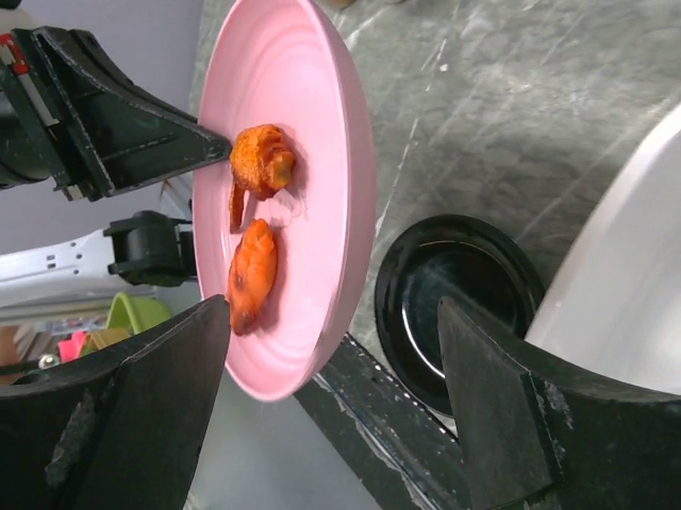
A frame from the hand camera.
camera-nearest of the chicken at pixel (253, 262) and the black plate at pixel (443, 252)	The chicken.
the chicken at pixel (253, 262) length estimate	6.5 centimeters.
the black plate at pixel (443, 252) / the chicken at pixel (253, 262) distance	15.7 centimeters.
